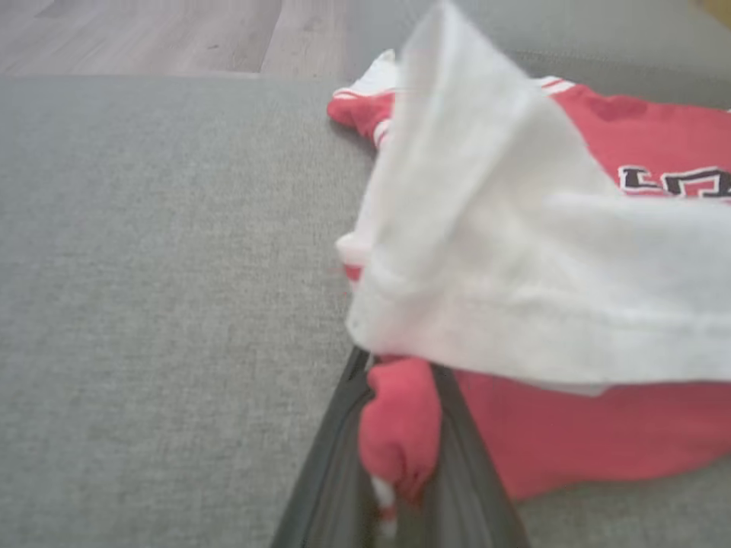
- What's the camera-distance offset of the spot at (x=343, y=56) beyond the spot at (x=36, y=399)?
- 1.002 m
- Is the spot at (x=668, y=113) or is the spot at (x=158, y=430) the farther one from the camera?
- the spot at (x=668, y=113)
- which of the spot at (x=304, y=304) and the spot at (x=292, y=222) does the camera see from farther away
- the spot at (x=292, y=222)
- Now find how far the spot at (x=343, y=56) is from the spot at (x=158, y=430).
- 1.209 m
- What's the distance from my viewpoint to the spot at (x=47, y=192)?
- 0.156 m
- Straight-line distance, the spot at (x=304, y=304) to the spot at (x=36, y=399)?
- 0.076 m
